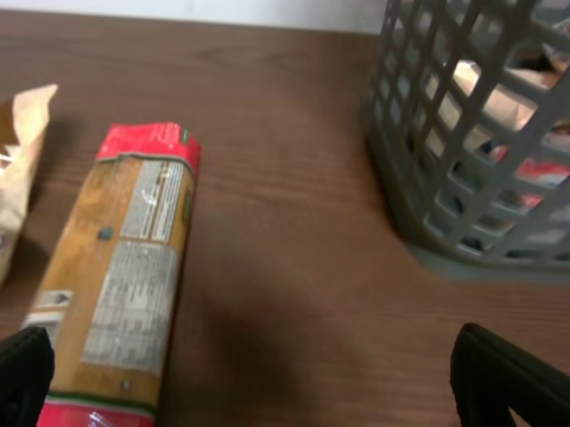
what sideways move puts the gripper in line with the long red-ended packet @ (127, 279)?
It comes to 2.6 in left.
Along the gripper's pointing direction, how far is the fingertip plane from the long red-ended packet @ (127, 279)?
The long red-ended packet @ (127, 279) is 4.9 in ahead.
